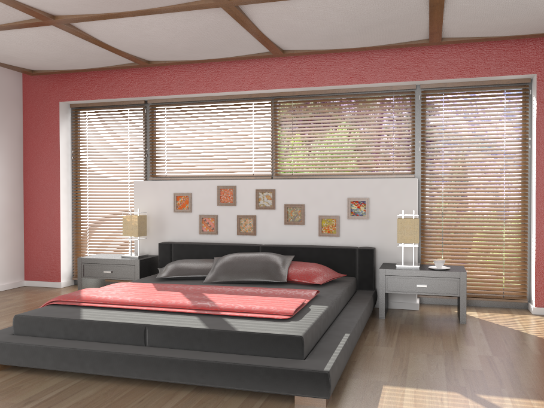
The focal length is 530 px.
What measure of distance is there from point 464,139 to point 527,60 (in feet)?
2.77

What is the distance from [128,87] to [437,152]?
129 inches

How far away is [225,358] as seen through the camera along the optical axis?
9.19 ft

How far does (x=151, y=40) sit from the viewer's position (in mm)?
4393

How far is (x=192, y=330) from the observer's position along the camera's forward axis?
116 inches

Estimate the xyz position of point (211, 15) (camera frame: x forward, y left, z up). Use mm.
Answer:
(3917, 445, 1391)

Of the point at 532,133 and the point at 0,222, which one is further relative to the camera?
the point at 0,222

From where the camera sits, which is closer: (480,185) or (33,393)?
(33,393)

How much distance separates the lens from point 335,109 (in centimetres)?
535

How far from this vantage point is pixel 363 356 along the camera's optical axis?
3.44m

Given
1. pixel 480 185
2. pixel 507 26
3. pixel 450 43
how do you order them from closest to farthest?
pixel 507 26 < pixel 450 43 < pixel 480 185

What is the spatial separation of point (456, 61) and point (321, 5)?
5.75ft

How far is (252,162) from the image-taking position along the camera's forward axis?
5.53 meters

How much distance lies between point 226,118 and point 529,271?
3322 mm

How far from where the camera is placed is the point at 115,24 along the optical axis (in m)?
4.09

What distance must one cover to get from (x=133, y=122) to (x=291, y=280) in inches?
109

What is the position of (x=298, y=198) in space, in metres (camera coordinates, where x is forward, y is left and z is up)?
(5.13, -0.26, 0.05)

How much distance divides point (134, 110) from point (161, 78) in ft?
1.77

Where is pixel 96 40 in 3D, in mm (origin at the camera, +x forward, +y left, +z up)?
(4532, 1492, 1388)

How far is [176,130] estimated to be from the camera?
19.0ft

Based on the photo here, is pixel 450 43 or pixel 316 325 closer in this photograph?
pixel 316 325

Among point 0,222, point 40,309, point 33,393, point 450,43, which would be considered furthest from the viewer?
point 0,222

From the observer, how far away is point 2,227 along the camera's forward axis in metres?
5.85
